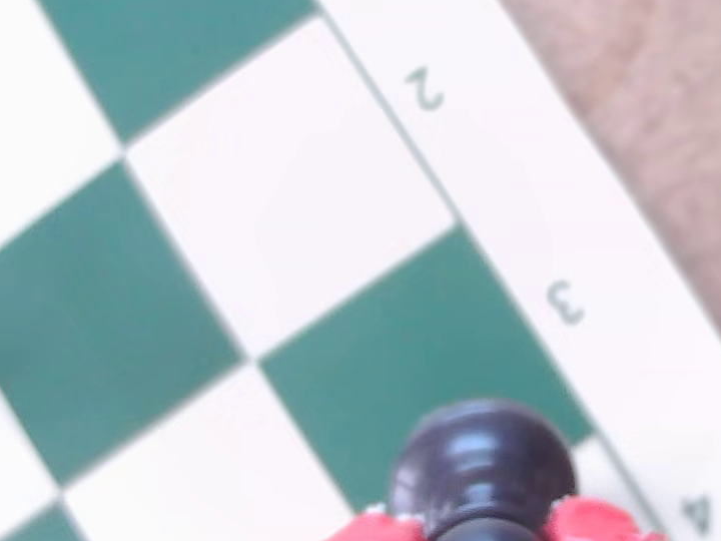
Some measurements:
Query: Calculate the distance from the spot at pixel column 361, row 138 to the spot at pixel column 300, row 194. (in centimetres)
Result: 1.2 centimetres
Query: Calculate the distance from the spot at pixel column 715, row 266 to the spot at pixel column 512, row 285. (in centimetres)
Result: 3.1 centimetres
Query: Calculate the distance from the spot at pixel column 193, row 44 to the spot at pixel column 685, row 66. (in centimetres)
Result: 7.6 centimetres
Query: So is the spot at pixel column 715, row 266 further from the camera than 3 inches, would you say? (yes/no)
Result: Yes
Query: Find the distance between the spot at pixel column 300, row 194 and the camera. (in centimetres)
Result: 18.5 centimetres
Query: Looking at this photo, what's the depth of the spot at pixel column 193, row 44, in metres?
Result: 0.188 metres
